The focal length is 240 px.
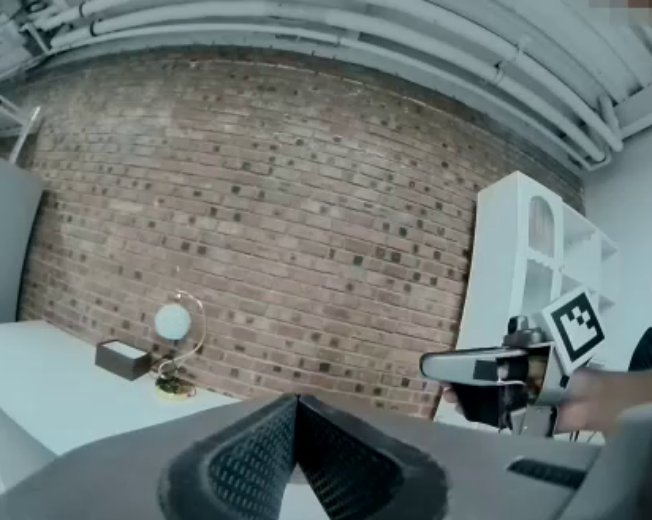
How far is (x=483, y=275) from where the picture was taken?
3.100 feet

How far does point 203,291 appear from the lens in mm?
910

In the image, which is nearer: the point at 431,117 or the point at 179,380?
the point at 179,380

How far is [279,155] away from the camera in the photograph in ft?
3.393

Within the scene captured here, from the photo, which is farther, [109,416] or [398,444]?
[109,416]

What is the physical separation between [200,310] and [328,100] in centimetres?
118.7

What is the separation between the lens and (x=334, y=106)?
3.649 feet

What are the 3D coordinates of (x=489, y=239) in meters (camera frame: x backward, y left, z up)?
(-0.964, -0.720, 0.098)

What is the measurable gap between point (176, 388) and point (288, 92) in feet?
4.769

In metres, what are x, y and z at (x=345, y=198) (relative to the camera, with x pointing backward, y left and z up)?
(-1.050, -0.089, 0.274)

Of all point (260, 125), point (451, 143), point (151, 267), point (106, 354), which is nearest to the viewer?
point (106, 354)

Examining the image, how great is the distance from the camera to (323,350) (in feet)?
3.112

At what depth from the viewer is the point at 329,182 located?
3.444 ft

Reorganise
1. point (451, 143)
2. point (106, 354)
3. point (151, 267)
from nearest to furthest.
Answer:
point (106, 354), point (151, 267), point (451, 143)

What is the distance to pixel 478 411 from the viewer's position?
223 mm

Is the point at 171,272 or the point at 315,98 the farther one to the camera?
the point at 315,98

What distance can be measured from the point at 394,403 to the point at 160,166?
1559mm

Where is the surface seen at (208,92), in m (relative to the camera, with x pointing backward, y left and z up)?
(-1.033, 0.592, 0.902)

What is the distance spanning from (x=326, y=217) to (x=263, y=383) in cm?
75.9

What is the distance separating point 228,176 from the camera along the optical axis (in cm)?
98.9

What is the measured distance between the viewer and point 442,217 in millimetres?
1112

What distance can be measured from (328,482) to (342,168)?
1.120 metres

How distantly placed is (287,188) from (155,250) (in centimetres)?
64.9
